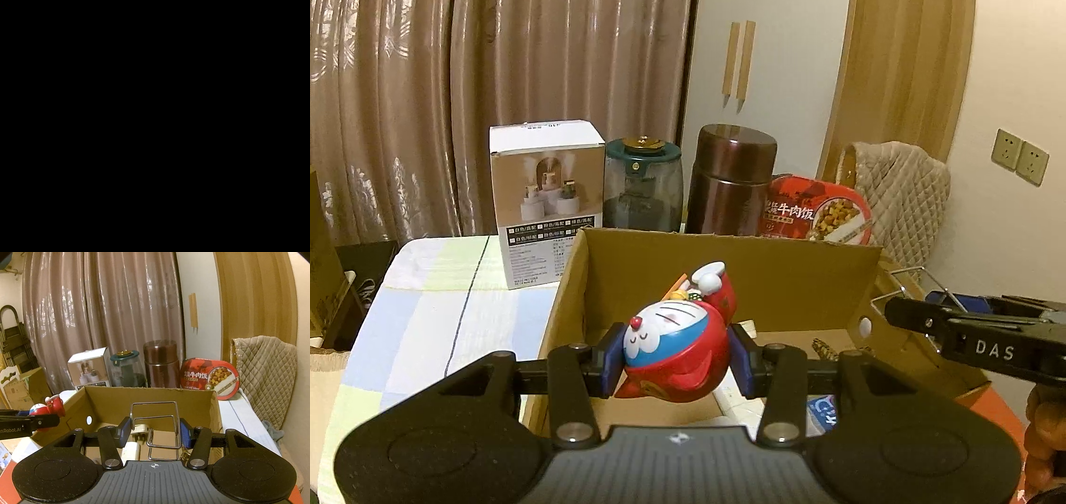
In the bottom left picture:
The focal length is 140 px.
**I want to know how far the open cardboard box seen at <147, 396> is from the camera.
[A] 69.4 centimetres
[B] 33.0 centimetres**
B

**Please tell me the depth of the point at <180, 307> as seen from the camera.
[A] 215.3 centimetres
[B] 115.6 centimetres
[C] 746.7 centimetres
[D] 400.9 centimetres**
B

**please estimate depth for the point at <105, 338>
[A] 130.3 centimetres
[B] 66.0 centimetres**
A

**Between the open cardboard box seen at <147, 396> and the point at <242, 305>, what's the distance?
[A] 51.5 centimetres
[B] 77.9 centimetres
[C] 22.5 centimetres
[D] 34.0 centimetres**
A

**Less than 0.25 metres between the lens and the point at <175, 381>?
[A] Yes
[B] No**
B

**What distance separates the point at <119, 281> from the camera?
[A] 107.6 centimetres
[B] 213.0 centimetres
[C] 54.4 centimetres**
A

